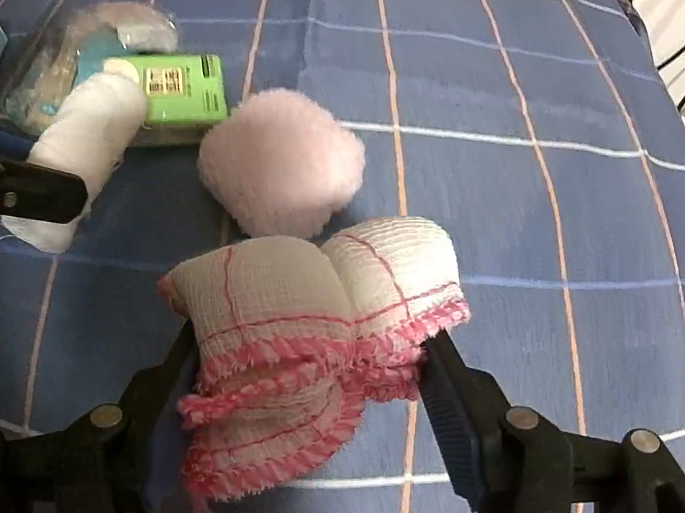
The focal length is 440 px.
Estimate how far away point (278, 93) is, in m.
0.22
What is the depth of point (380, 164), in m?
0.24
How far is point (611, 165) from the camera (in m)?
0.24
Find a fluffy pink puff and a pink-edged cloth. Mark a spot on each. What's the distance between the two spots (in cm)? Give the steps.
Fluffy pink puff: pixel (279, 164), depth ≈ 19.6 cm
Pink-edged cloth: pixel (304, 332), depth ≈ 9.3 cm
Offset across the image ≈ 5.0 cm
Depth offset = 19.6 − 9.3 = 10.3 cm
Distance = √(offset across the image² + depth offset²) = √(5.0² + 10.3²) = 11.4 cm
